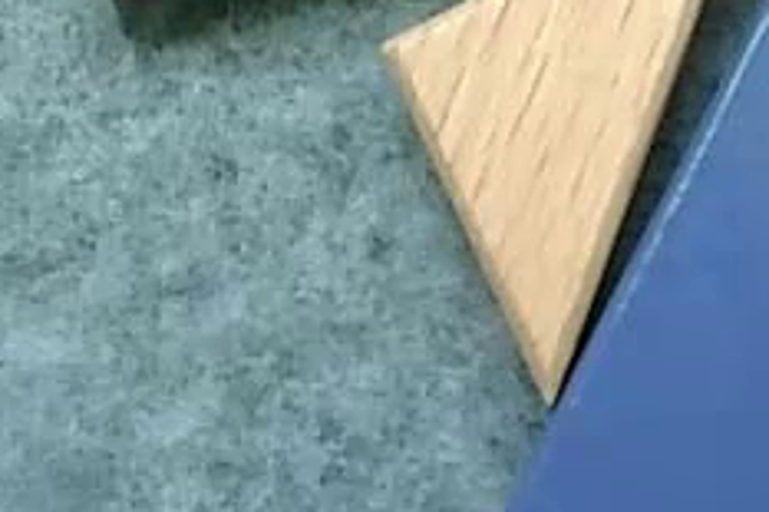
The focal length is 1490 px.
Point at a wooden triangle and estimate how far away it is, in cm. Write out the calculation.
Location: (536, 84)
Edges: (391, 40), (652, 136)
Apparent size = √((652 − 391)² + (136 − 40)²) = 278 px
Actual size ≈ 2.3 cm
Distance = focal length × actual size ÷ apparent size = 1490 × 2.3 ÷ 278 = 12.3 cm
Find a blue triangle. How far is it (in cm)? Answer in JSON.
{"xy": [747, 437], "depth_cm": 12.0}
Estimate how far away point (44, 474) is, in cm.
13.6
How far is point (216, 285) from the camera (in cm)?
13.6
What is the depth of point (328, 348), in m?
0.134
